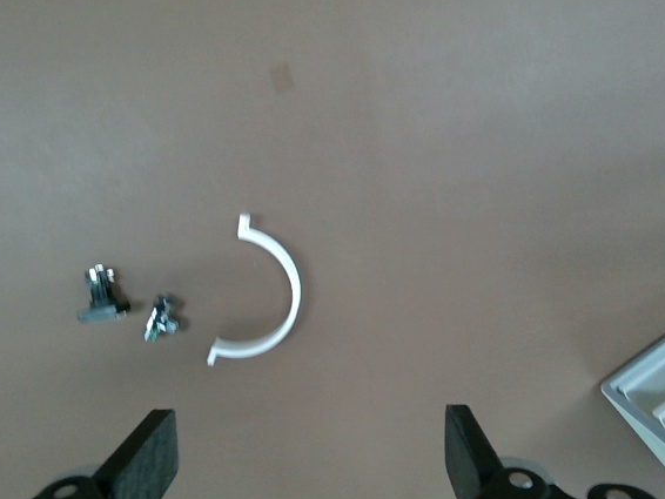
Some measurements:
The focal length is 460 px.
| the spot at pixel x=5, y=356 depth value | 24 inches. |
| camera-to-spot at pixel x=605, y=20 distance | 20 inches. |
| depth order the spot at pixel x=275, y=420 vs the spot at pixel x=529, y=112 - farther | The spot at pixel x=275, y=420. |
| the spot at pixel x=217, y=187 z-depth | 22 inches. |
